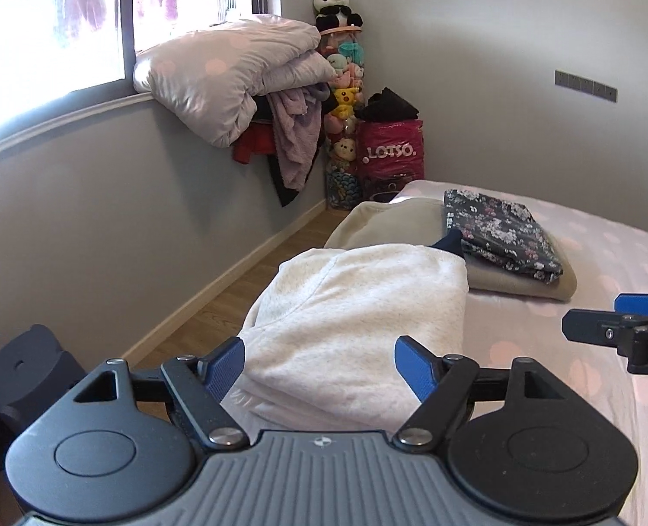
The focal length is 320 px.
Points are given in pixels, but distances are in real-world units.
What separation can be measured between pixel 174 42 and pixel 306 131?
2.377 feet

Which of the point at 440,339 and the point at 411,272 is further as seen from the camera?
the point at 411,272

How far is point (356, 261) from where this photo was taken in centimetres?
42.9

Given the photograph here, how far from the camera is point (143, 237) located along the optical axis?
1001mm

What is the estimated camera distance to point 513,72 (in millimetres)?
1341

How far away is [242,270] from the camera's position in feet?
4.97

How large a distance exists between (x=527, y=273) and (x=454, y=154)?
56.31 inches

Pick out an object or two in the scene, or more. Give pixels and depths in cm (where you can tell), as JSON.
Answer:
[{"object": "dark stool", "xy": [30, 375]}, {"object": "pale grey sweatshirt", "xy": [359, 318], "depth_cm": 32.6}, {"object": "wooden floor", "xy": [216, 305], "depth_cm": 132.4}]

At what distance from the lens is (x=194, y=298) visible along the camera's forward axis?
1.27 metres

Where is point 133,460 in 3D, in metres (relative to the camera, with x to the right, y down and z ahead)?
(-0.038, 0.040, 0.048)

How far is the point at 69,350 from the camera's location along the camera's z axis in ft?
2.55

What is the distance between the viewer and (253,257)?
5.158 ft

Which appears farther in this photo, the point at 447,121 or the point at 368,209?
the point at 447,121

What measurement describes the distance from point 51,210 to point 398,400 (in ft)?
3.19

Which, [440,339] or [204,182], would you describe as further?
[204,182]

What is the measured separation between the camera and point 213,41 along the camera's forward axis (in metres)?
0.85

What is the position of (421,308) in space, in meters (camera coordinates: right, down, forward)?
(0.107, 0.049, 0.340)

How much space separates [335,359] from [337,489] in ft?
0.84
